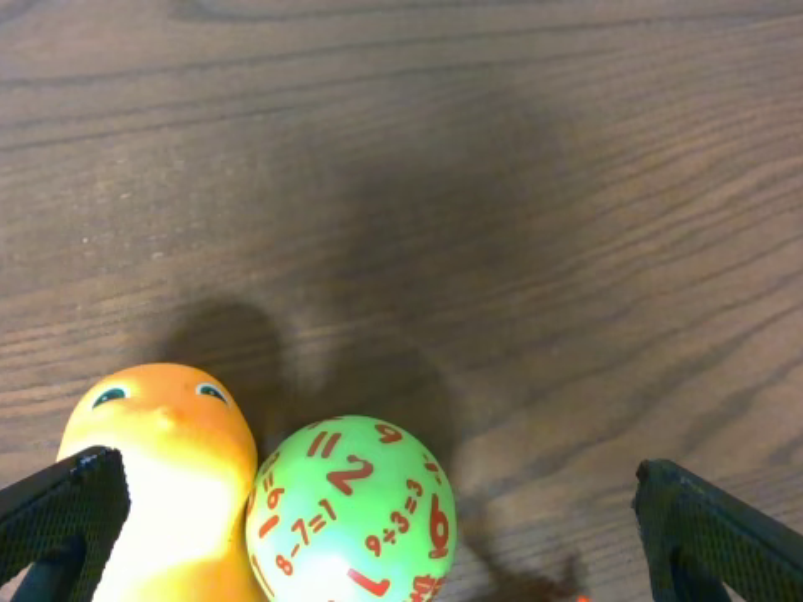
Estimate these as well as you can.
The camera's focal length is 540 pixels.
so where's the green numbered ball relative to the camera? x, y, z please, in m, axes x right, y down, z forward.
(-0.007, 0.061, 0.144)

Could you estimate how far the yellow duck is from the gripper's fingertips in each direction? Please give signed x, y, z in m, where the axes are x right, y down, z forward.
(-0.062, -0.002, 0.061)

